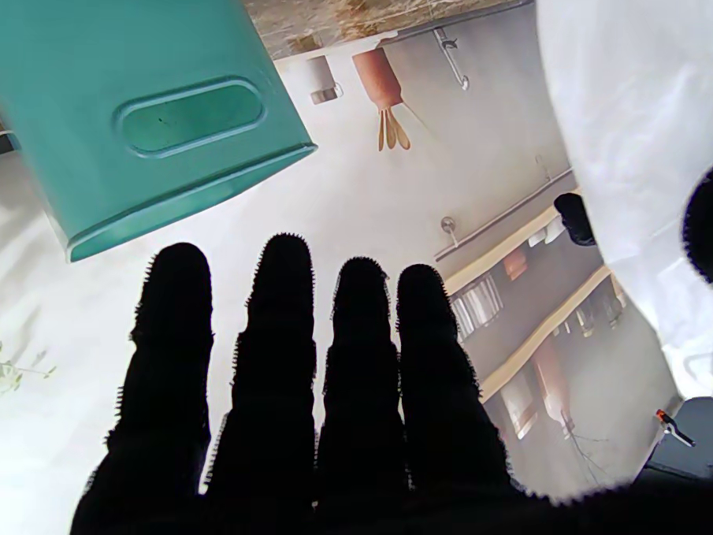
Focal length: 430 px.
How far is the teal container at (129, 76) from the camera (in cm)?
24.0
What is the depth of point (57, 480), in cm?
49.8
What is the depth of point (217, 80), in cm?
24.4
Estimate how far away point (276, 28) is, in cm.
45.8
